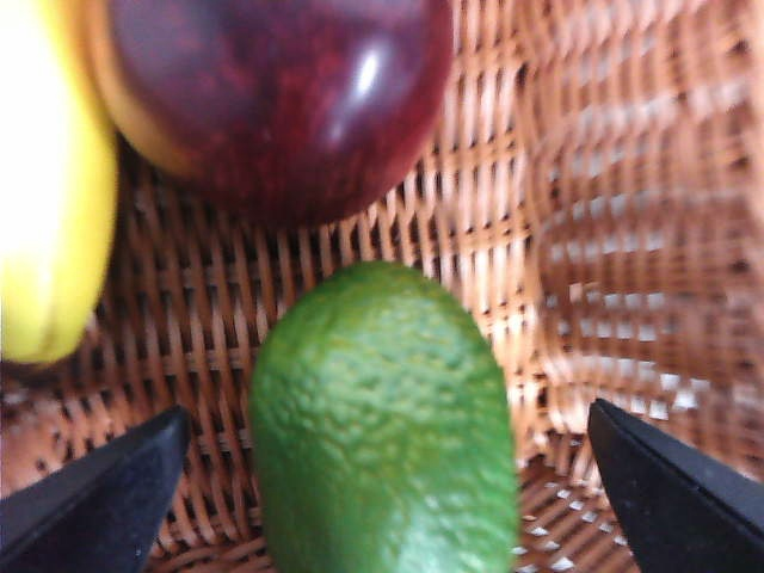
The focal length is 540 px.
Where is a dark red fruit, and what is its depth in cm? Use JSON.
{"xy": [276, 97], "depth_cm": 8.6}
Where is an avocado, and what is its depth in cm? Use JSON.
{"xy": [382, 443], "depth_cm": 9.7}
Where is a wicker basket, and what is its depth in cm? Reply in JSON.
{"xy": [621, 215], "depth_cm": 12.7}
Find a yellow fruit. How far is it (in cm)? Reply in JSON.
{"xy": [42, 179], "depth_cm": 10.1}
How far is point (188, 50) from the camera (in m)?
0.084
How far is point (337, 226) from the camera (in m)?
0.145
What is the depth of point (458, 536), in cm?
10.1
